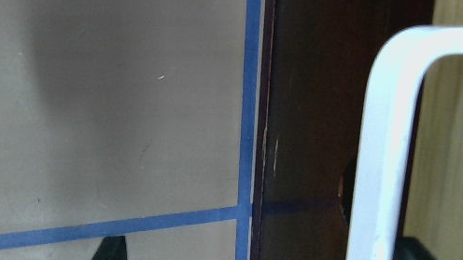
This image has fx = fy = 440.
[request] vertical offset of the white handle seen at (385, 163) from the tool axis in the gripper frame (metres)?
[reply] 0.027 up
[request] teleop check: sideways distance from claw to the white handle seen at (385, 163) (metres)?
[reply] 0.038 right
